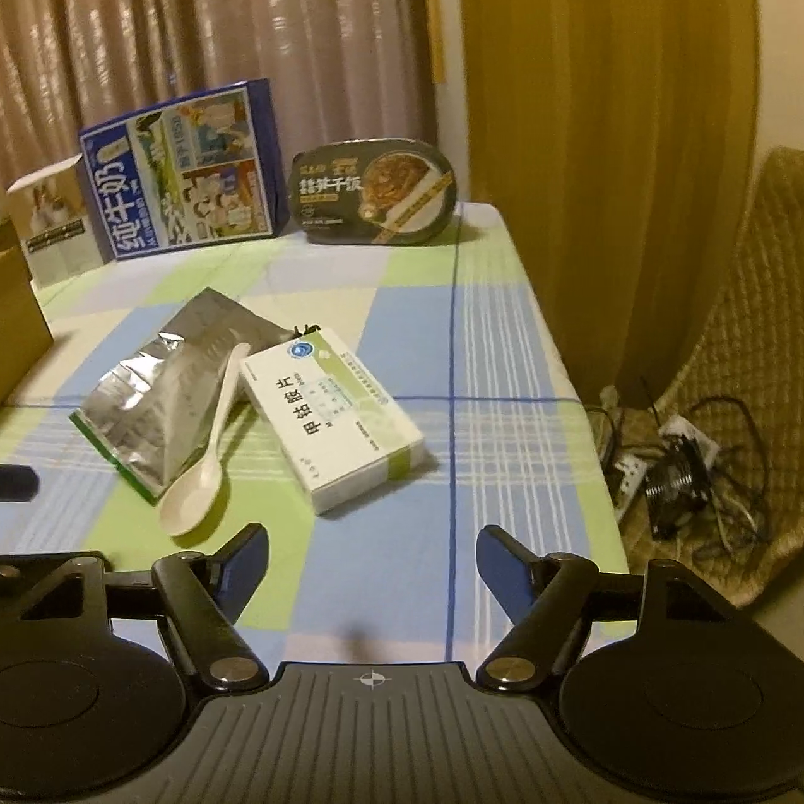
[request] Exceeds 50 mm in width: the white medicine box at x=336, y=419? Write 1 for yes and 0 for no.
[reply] 1
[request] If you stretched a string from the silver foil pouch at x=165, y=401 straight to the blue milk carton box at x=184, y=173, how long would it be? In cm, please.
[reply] Roughly 42.4 cm.
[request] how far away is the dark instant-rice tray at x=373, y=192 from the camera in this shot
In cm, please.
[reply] Its depth is about 51.0 cm.
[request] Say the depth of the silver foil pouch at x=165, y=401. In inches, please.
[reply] Estimated at 11.4 in.
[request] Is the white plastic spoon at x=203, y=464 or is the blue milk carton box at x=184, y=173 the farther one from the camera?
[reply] Farther: the blue milk carton box
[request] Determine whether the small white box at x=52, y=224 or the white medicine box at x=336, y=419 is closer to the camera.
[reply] The white medicine box is nearer.
